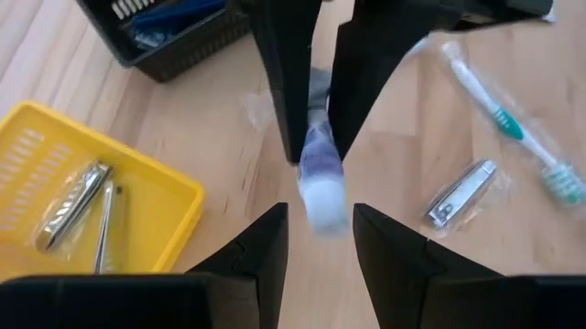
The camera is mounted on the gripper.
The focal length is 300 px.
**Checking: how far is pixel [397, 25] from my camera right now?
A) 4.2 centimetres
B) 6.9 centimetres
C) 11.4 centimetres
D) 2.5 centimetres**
C

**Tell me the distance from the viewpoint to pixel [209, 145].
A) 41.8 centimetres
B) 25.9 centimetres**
B

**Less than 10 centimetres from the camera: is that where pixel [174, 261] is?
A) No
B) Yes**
A

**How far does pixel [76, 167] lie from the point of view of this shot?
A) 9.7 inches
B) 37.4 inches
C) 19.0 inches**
A

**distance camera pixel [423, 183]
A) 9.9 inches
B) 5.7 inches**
A

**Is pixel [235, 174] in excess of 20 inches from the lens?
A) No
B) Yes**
A

